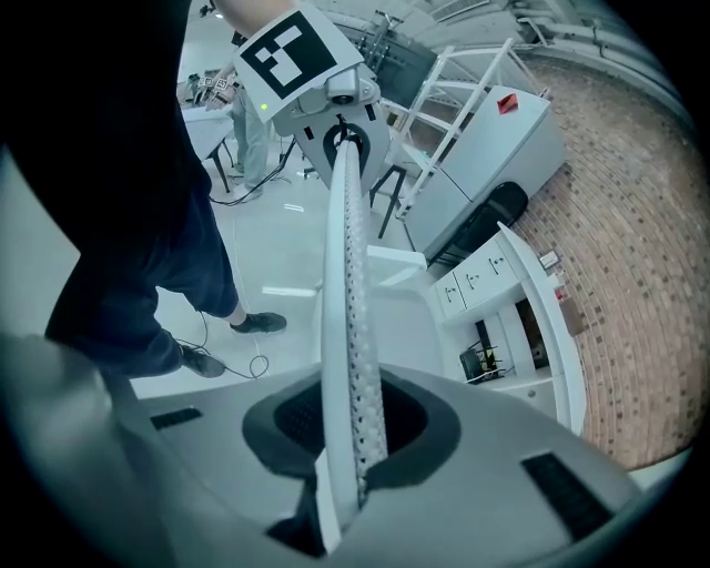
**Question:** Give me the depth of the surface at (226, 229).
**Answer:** Somewhere near 94.6cm.

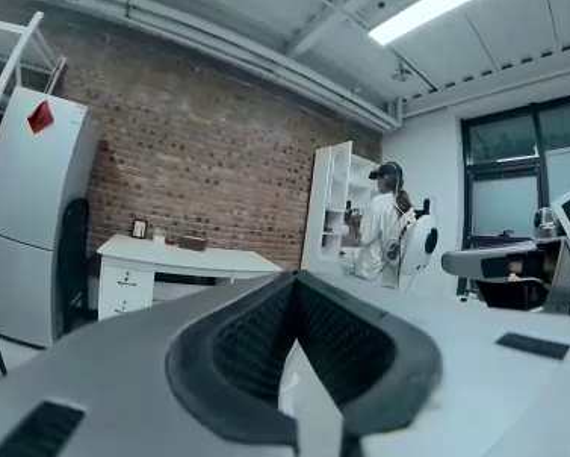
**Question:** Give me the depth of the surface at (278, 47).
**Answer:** Somewhere near 182.7cm.

